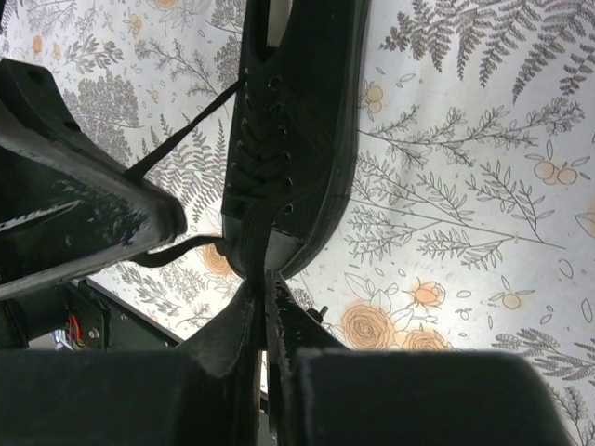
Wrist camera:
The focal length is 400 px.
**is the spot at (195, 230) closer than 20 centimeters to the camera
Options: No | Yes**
No

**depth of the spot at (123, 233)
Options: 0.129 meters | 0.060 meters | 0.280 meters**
0.129 meters

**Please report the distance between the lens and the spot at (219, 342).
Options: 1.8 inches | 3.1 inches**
3.1 inches

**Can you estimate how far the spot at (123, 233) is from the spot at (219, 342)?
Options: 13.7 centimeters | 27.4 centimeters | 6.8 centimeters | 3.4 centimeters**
6.8 centimeters

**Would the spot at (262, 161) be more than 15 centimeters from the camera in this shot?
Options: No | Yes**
Yes

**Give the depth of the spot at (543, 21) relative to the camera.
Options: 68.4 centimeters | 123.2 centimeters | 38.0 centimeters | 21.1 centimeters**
21.1 centimeters

